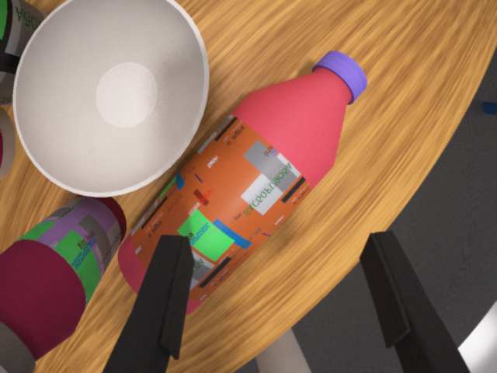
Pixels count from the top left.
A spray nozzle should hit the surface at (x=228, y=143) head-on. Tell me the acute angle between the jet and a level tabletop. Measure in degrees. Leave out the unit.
40
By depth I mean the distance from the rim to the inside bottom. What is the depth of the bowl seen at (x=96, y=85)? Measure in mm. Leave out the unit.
47
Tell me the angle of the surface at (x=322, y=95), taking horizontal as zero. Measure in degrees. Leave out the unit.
31
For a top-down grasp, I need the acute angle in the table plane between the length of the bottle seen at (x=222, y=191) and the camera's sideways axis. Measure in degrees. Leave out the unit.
47
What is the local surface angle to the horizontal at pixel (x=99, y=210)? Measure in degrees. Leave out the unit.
90
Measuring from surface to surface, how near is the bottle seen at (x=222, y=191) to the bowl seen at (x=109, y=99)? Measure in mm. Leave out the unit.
9
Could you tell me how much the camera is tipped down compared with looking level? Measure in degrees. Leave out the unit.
72
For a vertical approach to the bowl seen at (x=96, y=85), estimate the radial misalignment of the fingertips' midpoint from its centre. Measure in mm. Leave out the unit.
94
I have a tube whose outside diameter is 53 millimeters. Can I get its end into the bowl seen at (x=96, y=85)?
Yes.
